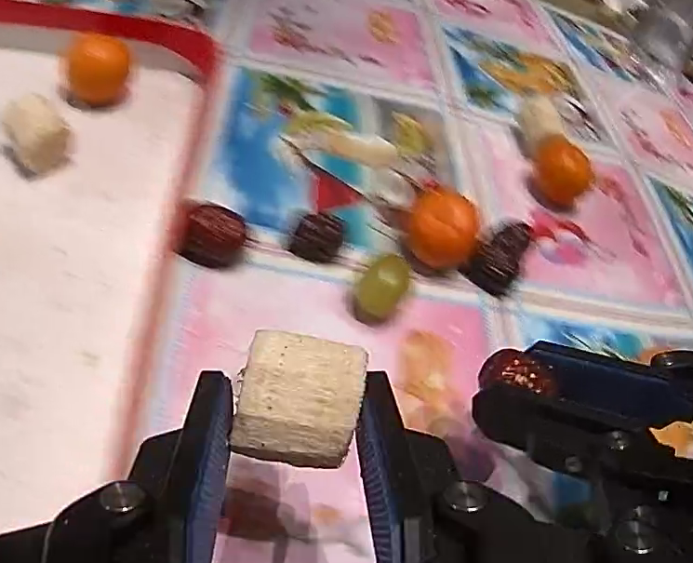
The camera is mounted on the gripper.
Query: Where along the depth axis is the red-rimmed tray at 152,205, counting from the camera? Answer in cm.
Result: ~23.0 cm.
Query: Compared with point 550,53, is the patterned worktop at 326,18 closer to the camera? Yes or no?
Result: Yes.
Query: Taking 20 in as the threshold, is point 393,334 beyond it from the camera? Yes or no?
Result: No.
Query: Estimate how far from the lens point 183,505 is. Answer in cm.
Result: ~7.7 cm.
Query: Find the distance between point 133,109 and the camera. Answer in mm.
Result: ~261 mm.
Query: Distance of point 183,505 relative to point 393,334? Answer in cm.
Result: ~16.0 cm.
